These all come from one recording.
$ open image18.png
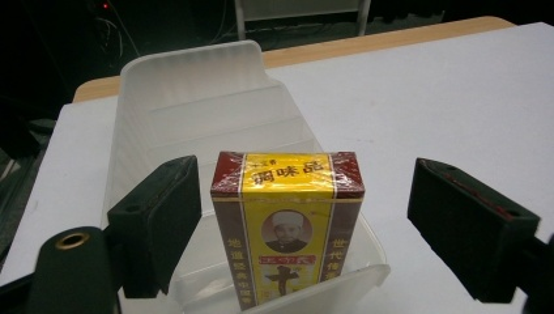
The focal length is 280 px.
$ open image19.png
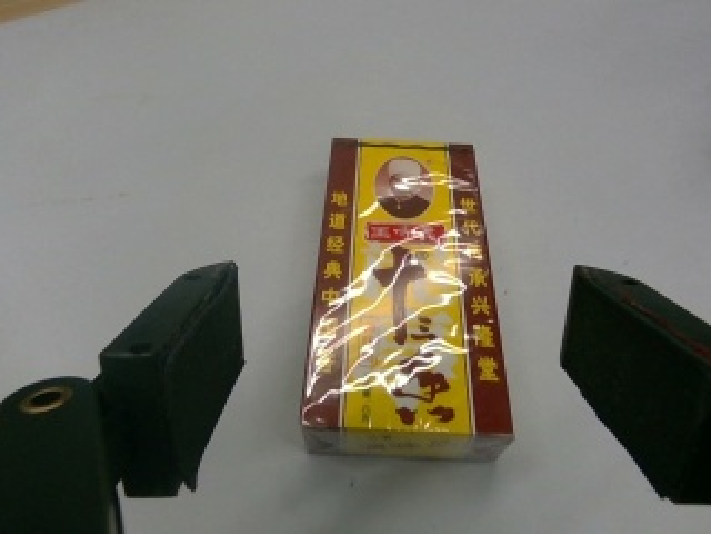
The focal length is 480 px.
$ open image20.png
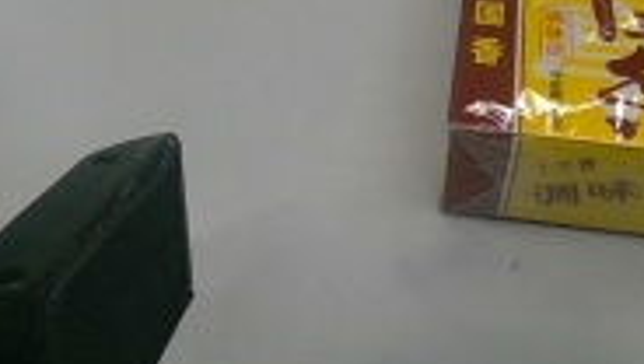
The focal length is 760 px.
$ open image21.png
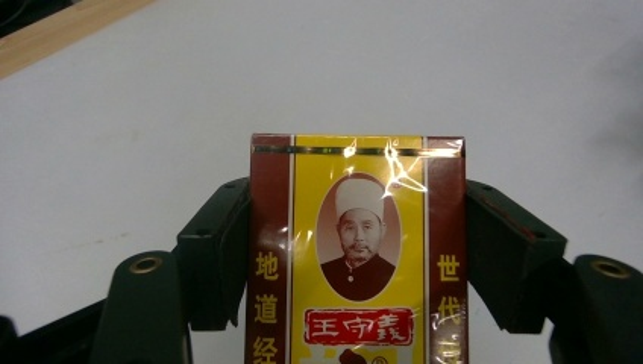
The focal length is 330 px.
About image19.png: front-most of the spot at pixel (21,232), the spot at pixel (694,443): The spot at pixel (694,443).
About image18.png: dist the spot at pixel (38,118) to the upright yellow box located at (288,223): 141.6 cm.
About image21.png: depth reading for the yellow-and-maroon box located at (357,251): 8.0 cm.
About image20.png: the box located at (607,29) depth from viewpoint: 13.6 cm.
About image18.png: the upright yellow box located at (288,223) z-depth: 11.9 cm.
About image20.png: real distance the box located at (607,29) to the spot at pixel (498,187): 3.7 cm.
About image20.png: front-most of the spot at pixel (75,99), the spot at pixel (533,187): The spot at pixel (533,187).
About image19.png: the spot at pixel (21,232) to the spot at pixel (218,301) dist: 16.0 cm.
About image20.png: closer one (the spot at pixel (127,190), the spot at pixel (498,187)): The spot at pixel (127,190).
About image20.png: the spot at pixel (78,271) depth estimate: 7.0 cm.
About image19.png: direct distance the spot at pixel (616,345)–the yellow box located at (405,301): 7.6 cm.
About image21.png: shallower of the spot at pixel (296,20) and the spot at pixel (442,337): The spot at pixel (442,337).
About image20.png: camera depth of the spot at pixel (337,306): 13.2 cm.
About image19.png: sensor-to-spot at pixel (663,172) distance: 22.4 cm.
